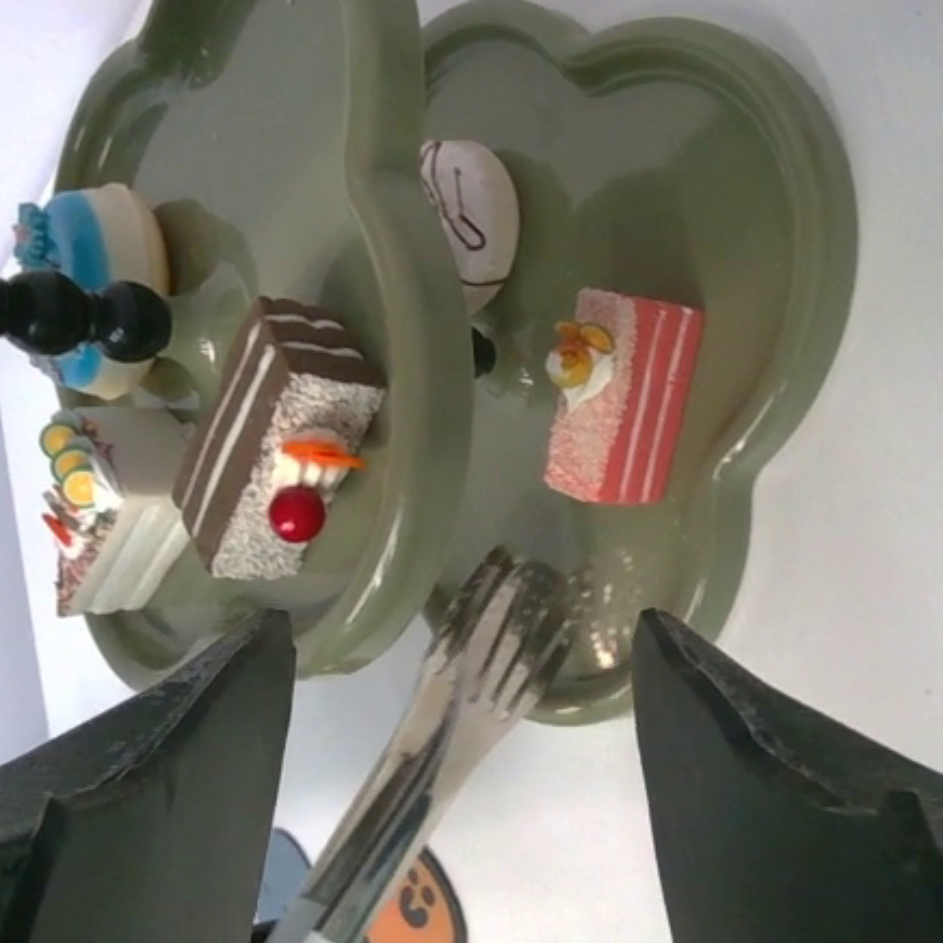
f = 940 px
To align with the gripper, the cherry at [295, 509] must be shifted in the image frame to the right.
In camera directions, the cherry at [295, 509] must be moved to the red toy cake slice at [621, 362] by 86 mm right, 46 mm up and 71 mm forward.
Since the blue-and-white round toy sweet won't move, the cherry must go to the left in the image to meet it.
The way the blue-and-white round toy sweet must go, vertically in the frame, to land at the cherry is down.
